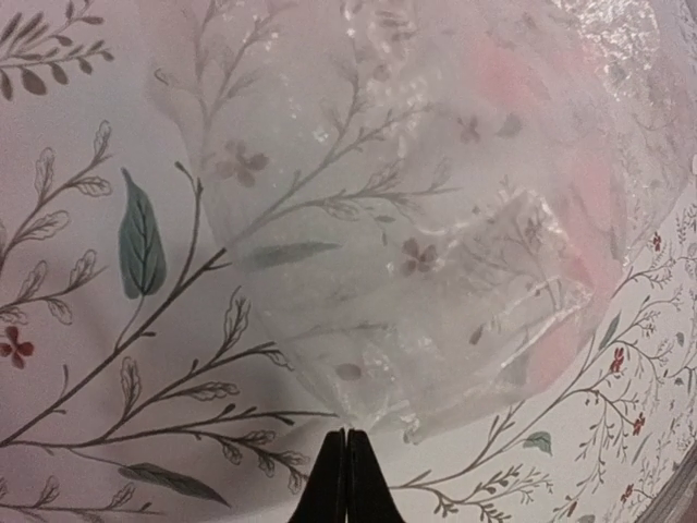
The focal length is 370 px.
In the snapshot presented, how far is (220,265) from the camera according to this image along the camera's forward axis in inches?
3.86

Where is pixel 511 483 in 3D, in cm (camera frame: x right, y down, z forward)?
(7.4, 10.2, 13.4)

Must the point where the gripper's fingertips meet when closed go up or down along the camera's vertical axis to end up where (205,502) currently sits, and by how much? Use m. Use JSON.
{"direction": "down", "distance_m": 0.025}

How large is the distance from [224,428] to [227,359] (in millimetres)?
21

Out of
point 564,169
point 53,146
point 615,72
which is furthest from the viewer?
point 615,72

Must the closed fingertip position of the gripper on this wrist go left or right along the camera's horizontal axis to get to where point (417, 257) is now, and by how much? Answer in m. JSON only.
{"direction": "right", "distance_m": 0.023}

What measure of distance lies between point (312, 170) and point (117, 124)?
6.0cm

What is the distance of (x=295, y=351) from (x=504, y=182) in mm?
99

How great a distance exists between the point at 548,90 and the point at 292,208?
0.449 ft

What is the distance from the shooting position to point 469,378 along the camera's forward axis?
0.12m

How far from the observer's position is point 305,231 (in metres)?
0.11

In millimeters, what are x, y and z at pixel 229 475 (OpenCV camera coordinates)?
(-35, 66, 96)

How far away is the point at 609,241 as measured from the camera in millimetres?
160

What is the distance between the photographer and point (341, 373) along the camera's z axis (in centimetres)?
10.9

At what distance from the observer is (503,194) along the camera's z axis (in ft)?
0.44

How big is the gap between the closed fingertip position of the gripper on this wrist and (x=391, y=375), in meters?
0.03

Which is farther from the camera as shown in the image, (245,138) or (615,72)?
(615,72)

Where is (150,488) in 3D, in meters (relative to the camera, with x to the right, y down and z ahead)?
(-0.059, 0.070, 0.087)

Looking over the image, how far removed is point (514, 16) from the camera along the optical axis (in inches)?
5.68

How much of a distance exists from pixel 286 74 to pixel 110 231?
0.07 m

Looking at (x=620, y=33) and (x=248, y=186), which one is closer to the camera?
(x=248, y=186)

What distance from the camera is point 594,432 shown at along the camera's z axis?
0.16 m

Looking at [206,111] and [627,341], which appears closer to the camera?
[206,111]

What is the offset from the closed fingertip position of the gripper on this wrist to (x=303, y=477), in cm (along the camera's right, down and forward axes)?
(-1.4, 1.9, 1.0)

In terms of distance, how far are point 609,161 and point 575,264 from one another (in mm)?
70

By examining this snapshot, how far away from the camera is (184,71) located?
95 millimetres

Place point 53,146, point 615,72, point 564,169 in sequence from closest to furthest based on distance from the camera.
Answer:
point 53,146 < point 564,169 < point 615,72
